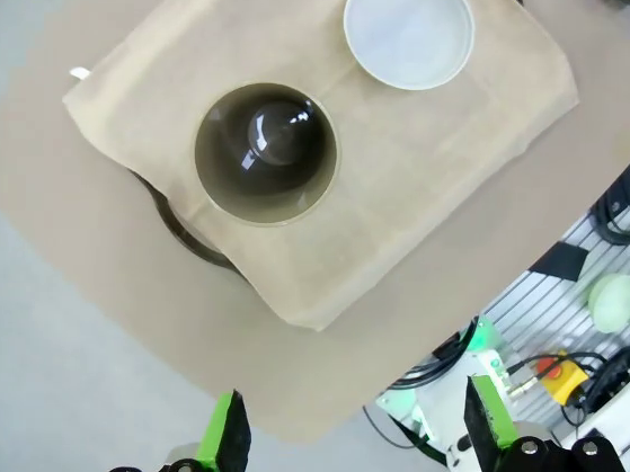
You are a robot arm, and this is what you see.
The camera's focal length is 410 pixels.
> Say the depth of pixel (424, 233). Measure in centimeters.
42.0 centimeters.
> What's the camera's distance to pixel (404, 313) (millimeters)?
453 millimeters.
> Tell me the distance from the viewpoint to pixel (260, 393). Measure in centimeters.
47.4 centimeters.
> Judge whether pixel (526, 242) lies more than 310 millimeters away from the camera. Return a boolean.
True
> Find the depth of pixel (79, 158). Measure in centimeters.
37.2 centimeters.
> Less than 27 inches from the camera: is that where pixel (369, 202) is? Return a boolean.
True
